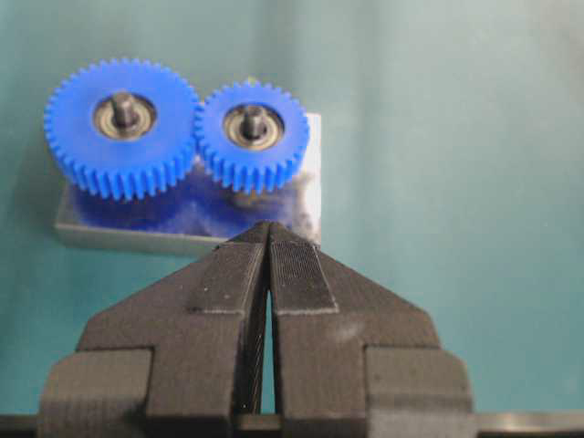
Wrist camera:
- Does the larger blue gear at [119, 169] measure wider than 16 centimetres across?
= no
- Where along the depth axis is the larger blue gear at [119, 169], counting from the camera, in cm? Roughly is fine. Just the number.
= 28
